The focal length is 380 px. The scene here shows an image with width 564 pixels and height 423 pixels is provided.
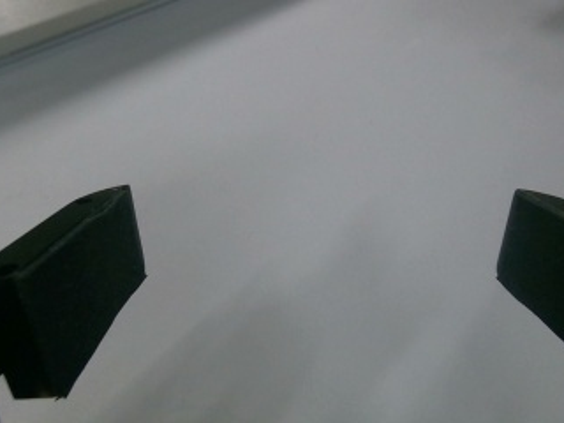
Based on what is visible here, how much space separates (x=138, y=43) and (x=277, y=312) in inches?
6.90

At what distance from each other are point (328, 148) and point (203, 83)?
0.254ft

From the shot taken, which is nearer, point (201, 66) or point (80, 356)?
point (80, 356)

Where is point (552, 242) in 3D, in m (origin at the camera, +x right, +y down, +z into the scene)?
(0.054, 0.006, 0.074)

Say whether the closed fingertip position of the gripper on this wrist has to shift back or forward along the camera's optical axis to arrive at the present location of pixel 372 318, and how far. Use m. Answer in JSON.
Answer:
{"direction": "forward", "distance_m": 0.030}

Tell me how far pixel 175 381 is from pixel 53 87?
0.159 m

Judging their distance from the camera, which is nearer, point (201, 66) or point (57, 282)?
point (57, 282)

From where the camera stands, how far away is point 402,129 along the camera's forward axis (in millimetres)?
199

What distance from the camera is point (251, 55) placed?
0.732 feet

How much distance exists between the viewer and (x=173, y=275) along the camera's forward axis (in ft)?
0.473

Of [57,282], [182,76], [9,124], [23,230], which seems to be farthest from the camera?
[182,76]

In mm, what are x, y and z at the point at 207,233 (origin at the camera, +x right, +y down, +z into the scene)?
(-30, 9, 155)

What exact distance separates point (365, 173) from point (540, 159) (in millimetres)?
98

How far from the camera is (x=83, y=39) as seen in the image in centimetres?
21.7

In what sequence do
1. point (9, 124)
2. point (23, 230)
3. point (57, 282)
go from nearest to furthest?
point (57, 282), point (23, 230), point (9, 124)

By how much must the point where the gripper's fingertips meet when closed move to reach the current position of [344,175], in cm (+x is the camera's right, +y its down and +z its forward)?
(1.6, -1.9, 6.8)

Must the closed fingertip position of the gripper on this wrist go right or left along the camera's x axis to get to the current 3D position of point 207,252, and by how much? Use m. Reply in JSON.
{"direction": "left", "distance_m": 0.043}

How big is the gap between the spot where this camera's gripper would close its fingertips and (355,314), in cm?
4.9

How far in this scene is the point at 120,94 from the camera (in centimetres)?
19.6

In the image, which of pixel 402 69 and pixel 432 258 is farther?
pixel 402 69

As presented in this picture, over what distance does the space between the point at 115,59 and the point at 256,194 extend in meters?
0.118

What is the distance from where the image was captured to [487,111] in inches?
8.38

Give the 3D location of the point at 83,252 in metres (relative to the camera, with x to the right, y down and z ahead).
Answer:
(-0.035, 0.007, 0.068)

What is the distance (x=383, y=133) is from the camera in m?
0.196

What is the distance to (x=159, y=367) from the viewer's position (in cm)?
12.6

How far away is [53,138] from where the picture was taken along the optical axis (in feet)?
0.580

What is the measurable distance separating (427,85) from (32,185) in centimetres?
20.8
